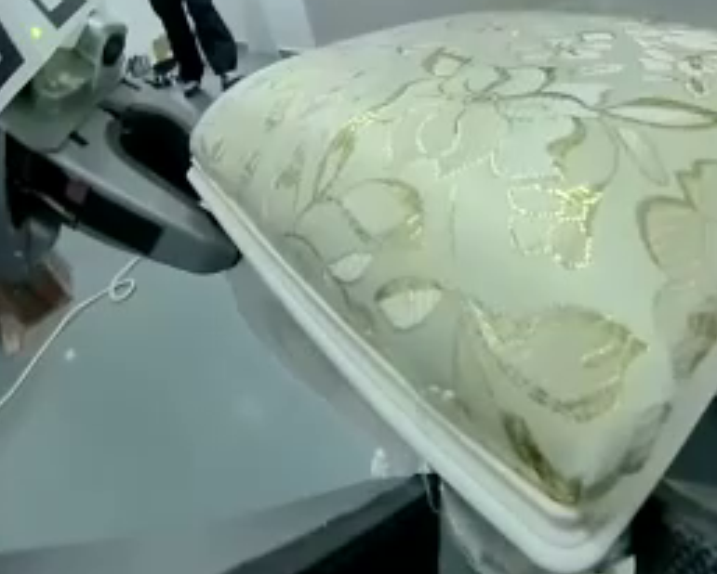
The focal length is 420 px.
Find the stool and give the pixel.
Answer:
(523, 224)

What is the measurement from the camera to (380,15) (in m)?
0.441

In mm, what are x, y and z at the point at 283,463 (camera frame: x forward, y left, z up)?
(525, 99, -210)

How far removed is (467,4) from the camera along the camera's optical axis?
39.8cm

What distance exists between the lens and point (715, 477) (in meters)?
0.322

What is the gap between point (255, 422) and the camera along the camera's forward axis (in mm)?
591

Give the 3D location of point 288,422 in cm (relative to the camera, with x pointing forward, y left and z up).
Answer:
(56.8, 9.5, -17.1)

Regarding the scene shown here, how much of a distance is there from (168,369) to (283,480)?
0.342m

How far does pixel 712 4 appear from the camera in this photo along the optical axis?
402mm

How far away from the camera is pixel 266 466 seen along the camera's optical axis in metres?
0.532

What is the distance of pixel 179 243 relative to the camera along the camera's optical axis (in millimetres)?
215

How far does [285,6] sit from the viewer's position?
2.051 metres
